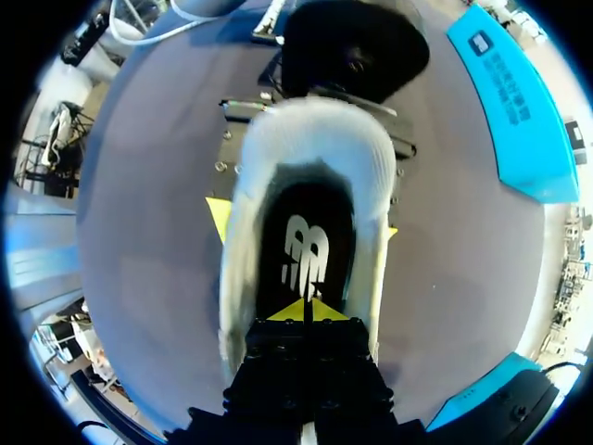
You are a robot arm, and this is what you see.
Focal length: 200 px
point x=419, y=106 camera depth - 7 in
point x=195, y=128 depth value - 6 in
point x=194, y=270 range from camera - 6 in
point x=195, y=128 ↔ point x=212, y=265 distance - 5 in
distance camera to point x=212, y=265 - 6 in
